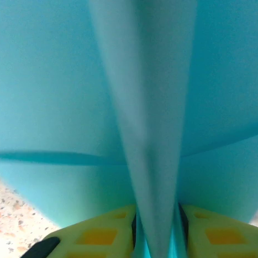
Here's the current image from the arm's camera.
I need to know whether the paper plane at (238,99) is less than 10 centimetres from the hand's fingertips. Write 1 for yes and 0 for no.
1

